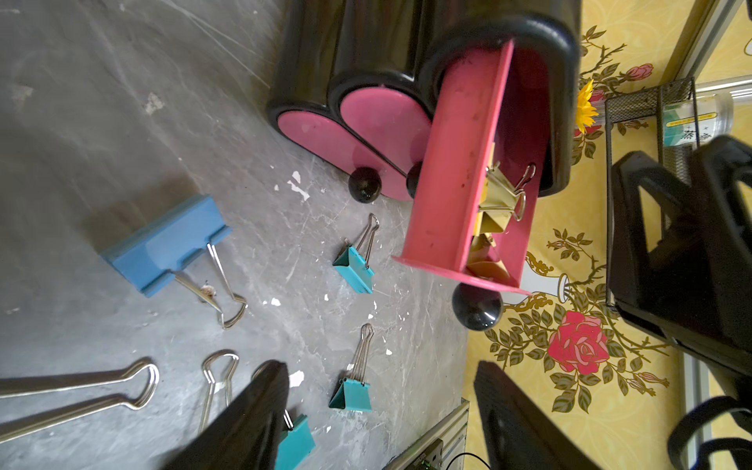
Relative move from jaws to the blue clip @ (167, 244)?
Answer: 10.7 cm left, 2.1 cm up and 5.3 cm forward, relative to the hand.
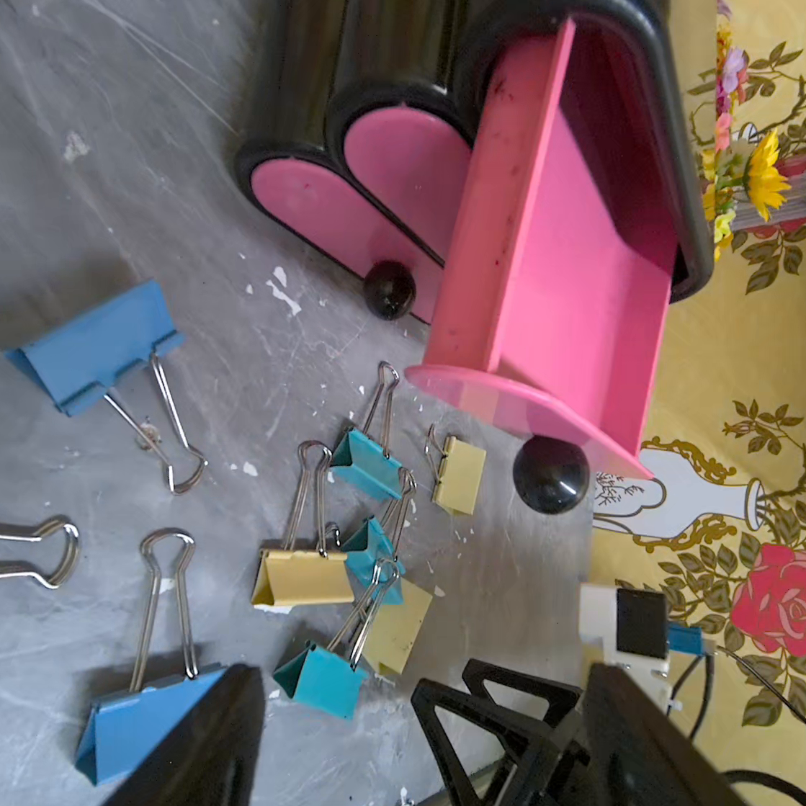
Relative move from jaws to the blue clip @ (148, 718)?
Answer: 10.1 cm left, 8.9 cm down and 5.3 cm forward, relative to the hand.
